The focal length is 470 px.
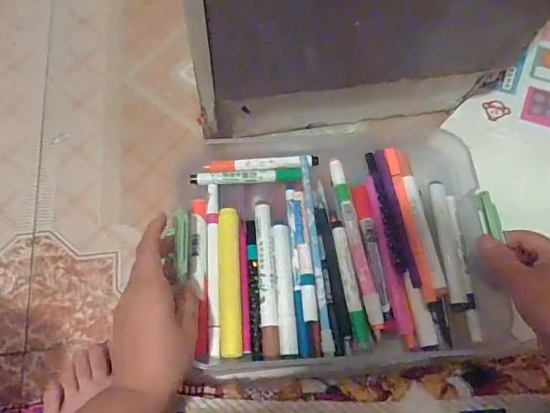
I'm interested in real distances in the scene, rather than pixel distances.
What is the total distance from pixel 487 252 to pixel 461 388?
11.7cm

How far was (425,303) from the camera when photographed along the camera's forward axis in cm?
41.6

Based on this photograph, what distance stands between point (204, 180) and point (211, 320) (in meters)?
0.138

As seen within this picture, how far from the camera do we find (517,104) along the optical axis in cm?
55.5

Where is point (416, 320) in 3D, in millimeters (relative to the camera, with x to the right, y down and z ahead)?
(124, 99, 412)

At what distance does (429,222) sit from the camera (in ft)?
1.495

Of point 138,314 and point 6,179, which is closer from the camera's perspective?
point 138,314

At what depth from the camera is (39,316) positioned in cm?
46.5

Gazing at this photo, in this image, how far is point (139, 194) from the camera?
1.718ft

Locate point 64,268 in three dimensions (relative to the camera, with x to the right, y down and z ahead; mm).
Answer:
(-216, 63, 484)

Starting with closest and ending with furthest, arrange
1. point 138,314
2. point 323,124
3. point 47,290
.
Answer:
1. point 138,314
2. point 47,290
3. point 323,124

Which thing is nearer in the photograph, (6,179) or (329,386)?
(329,386)

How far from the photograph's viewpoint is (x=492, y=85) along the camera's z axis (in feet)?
1.849

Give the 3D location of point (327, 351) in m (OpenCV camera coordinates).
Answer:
(0.045, 0.125, 0.406)

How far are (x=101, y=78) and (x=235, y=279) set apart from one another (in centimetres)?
32.6

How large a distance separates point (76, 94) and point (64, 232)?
0.180 m

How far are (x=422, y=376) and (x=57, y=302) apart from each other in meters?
0.353

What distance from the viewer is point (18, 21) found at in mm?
615

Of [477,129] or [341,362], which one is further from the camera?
[477,129]

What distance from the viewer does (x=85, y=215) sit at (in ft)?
1.672

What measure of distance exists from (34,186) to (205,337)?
10.53 inches

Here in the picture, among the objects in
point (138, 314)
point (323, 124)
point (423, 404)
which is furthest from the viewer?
point (323, 124)

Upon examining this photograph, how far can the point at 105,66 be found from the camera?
0.591 metres
